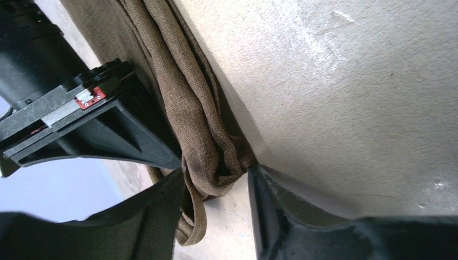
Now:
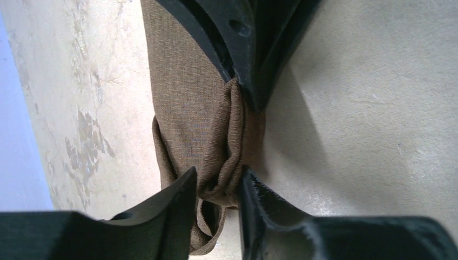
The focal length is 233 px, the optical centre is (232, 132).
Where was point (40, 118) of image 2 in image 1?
hidden
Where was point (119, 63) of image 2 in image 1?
hidden
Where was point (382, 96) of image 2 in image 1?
[346, 12]
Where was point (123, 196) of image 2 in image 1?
hidden
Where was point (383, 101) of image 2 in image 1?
[349, 18]
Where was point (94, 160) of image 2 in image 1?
[137, 173]
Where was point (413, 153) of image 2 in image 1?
[418, 81]
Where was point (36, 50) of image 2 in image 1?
hidden
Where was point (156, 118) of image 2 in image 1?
hidden
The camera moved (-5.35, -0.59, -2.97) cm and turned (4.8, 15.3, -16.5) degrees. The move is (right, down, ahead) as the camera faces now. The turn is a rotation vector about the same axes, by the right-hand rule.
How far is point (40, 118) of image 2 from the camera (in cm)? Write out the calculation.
Same point in image 1: hidden, so can't triangulate
Estimated depth ≈ 47.3 cm
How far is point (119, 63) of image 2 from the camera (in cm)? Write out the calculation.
Same point in image 1: hidden, so can't triangulate
Estimated depth ≈ 27.0 cm
